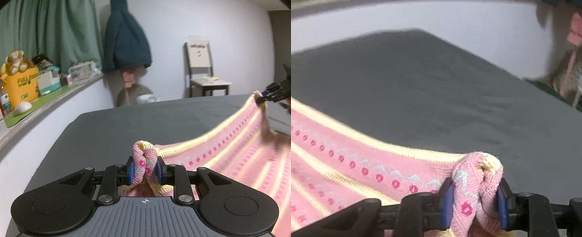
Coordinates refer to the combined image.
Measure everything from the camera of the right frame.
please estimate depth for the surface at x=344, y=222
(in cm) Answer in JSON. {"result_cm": 7.8}
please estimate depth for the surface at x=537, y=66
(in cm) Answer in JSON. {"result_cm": 145.1}
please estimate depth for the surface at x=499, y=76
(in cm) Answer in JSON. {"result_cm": 51.9}
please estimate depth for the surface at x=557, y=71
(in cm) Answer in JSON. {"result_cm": 147.6}
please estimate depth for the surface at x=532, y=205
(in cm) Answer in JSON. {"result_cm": 8.1}
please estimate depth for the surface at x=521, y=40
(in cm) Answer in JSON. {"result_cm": 126.8}
